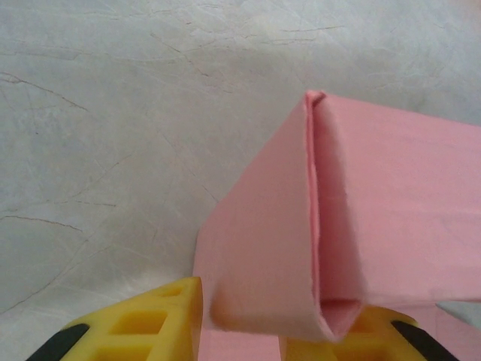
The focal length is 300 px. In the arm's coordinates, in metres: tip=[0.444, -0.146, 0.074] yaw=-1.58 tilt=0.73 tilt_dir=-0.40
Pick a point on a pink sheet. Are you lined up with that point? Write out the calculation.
Pink sheet: at (355, 210)
Going straight down, the gripper lands at: (203, 277)
Gap right in the picture: about 0.001 m
Gap up in the picture: about 0.020 m
Picture right, in the arm's axes = (cos(yaw), sin(yaw)) = (cos(-1.58), sin(-1.58)) = (-0.009, -1.000)
Picture up, in the arm's axes = (-sin(yaw), cos(yaw)) = (1.000, -0.009)
Move = gap right * picture right + gap up * picture up = 0.001 * (-0.009, -1.000) + 0.020 * (1.000, -0.009) = (0.020, -0.001) m
Target = tip + move = (0.444, -0.146) + (0.020, -0.001) = (0.464, -0.147) m
Length of the move = sqrt(0.020^2 + (-0.001)^2) = 0.02002 m
Lined up (within 0.02 m)? 0.02002 >= 0.02, so no
